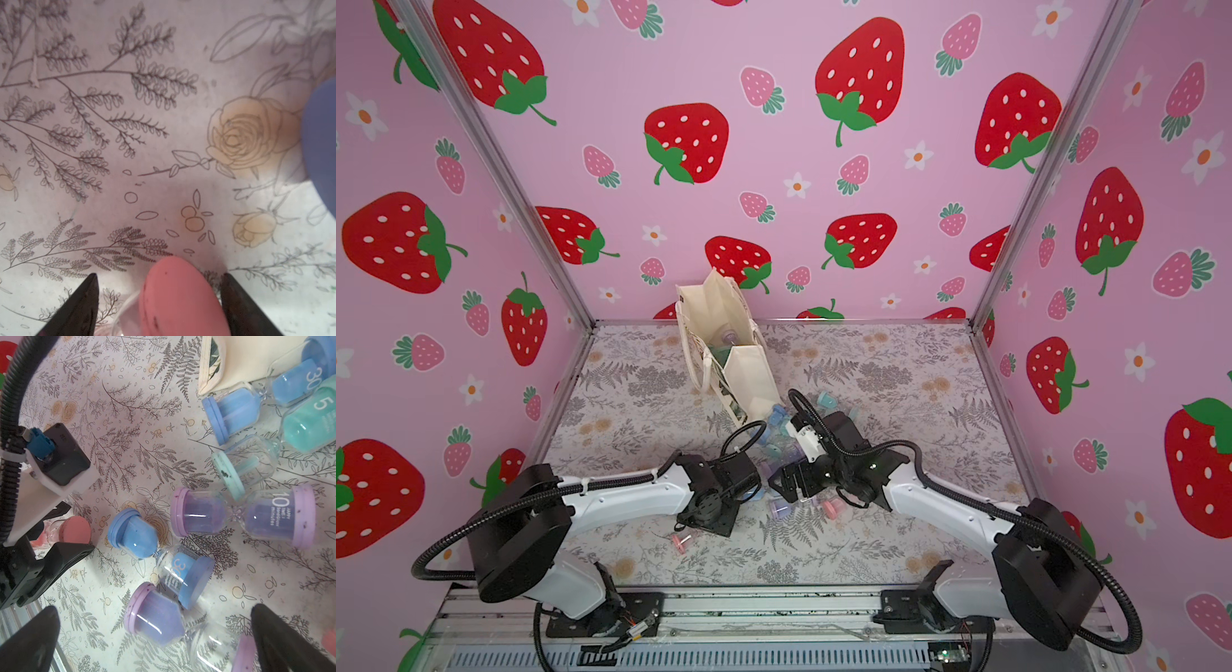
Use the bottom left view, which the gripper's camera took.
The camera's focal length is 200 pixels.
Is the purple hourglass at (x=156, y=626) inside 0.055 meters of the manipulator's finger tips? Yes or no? no
